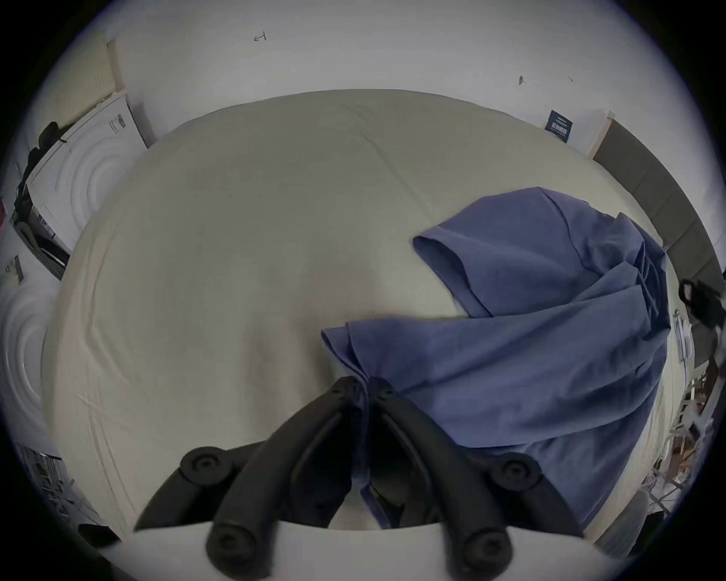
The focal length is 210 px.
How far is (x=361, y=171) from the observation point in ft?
0.684

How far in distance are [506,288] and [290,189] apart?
0.233 m

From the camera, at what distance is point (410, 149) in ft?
0.784

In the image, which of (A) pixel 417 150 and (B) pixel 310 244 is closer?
(B) pixel 310 244

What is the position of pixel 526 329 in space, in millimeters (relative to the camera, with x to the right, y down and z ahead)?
(146, 34, 155)

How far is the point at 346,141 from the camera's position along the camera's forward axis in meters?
0.249

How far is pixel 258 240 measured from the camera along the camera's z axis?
0.538 feet

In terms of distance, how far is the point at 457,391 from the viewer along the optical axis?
0.150 m

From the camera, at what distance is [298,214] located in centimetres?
17.7

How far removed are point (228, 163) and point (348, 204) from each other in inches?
8.63

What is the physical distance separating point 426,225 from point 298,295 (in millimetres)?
119

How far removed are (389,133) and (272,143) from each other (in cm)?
17.9

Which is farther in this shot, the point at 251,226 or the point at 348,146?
the point at 348,146

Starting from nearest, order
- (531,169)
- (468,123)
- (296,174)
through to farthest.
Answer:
(296,174)
(531,169)
(468,123)

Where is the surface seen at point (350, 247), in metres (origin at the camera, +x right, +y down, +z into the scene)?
(-0.010, -0.033, 0.160)

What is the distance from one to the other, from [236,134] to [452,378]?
0.522 metres

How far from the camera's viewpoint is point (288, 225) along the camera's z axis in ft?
0.560

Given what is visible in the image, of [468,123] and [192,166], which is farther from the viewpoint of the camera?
[468,123]

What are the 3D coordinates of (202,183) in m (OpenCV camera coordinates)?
(-0.221, -0.148, 0.216)

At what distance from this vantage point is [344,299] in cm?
14.7

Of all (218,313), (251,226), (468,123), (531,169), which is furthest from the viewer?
(468,123)

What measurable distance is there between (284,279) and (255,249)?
41mm

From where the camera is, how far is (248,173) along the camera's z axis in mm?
216
